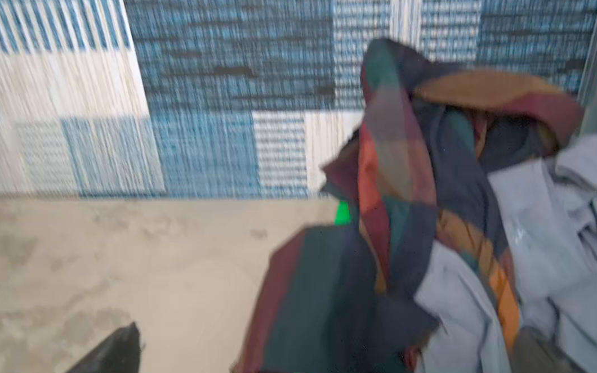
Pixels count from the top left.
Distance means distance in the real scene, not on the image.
The distance of point x=253, y=246 from point x=81, y=103 is about 30.5cm.
As for point x=528, y=344 and point x=81, y=103, the farther away is point x=81, y=103.
The distance between the lens and point x=170, y=135 is 53.3cm.
Point x=423, y=103 and point x=31, y=193 sit about 57.9cm from each other.
